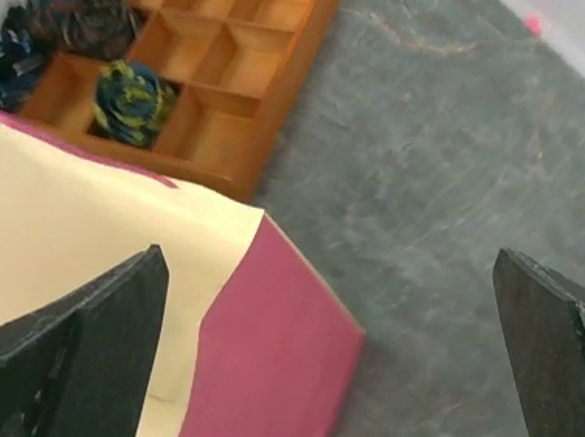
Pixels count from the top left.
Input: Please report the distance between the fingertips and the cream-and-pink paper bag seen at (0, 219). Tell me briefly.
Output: roughly 21.8 cm
